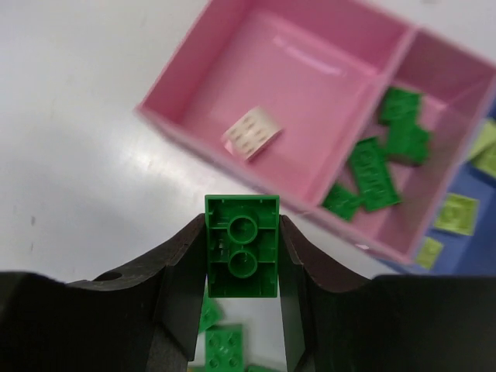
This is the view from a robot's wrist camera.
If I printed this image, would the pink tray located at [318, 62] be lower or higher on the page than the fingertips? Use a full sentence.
In the image, the pink tray located at [318, 62] appears higher than the fingertips.
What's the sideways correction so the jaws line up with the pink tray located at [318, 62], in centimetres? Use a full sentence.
The left-right offset of the pink tray located at [318, 62] with respect to the end effector is 6.7 centimetres to the right.
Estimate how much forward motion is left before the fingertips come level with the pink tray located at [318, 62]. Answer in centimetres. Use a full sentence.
Only counting the approach direction, the pink tray located at [318, 62] is forward of the fingertip plane by 20.4 centimetres.
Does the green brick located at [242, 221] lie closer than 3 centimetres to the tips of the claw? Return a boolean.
True
